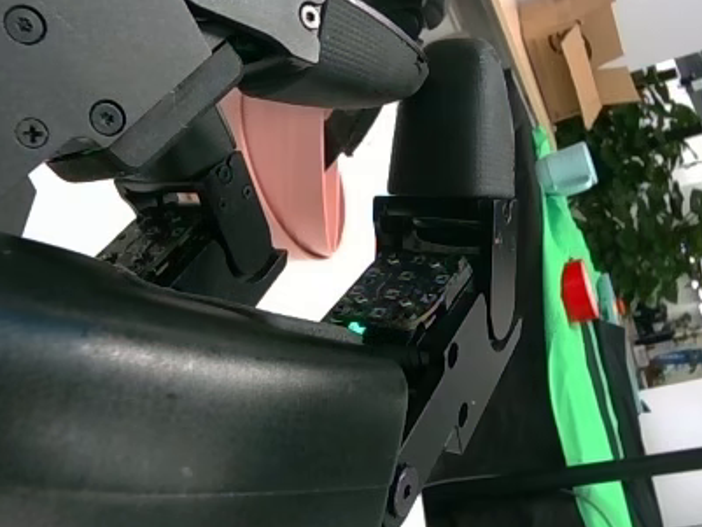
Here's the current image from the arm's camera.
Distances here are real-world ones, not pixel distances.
<question>I'm wondering how far pixel (x=590, y=289) is from pixel (x=543, y=91).</question>
<answer>1.21 m</answer>
<question>I'm wondering how far pixel (x=636, y=98) is from pixel (x=580, y=389).</question>
<answer>1.54 m</answer>
<question>I'm wondering how far pixel (x=102, y=20) is from pixel (x=620, y=408).</question>
<answer>1.40 m</answer>
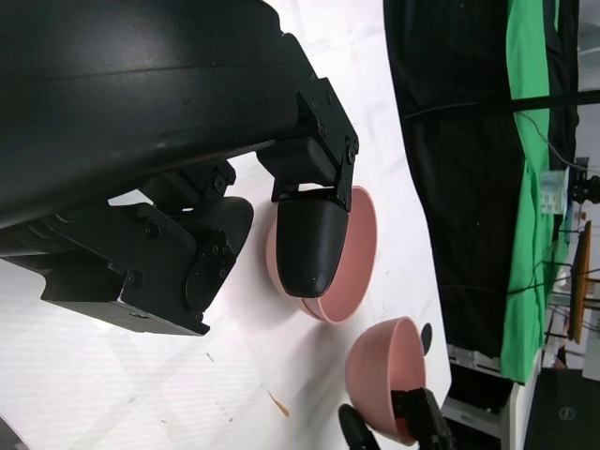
<question>I'm wondering how far pixel (x=574, y=277) is from pixel (x=577, y=187).</question>
<answer>0.31 m</answer>
<question>I'm wondering how far pixel (x=141, y=239) is from pixel (x=292, y=285).</question>
<answer>0.06 m</answer>
<question>I'm wondering how far pixel (x=112, y=163) is from pixel (x=486, y=351).</question>
<answer>1.21 m</answer>
